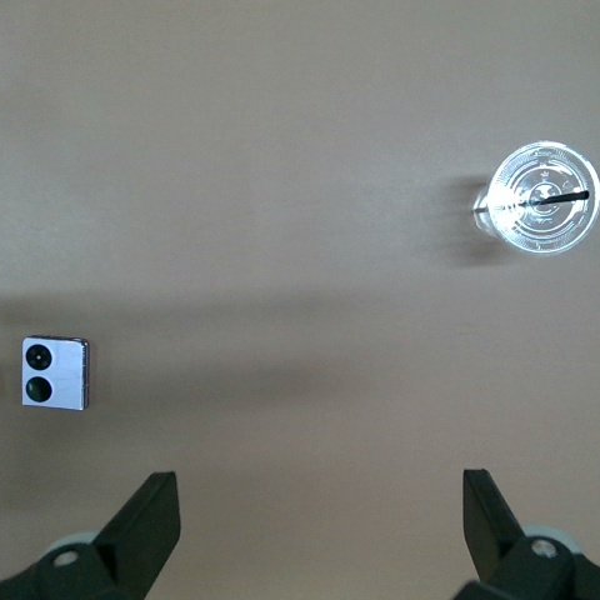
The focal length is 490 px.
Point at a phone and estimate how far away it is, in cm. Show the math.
Position in the image: (55, 374)
Edges: (55, 338), (55, 408)
Size in pixels = 408 - 338 = 70 px
Actual size ≈ 8.5 cm
Distance = focal length × actual size / size in pixels = 490 × 8.5 / 70 = 59.5 cm
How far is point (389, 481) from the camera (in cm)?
59.1
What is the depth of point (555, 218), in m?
0.418
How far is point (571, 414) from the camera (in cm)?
57.4
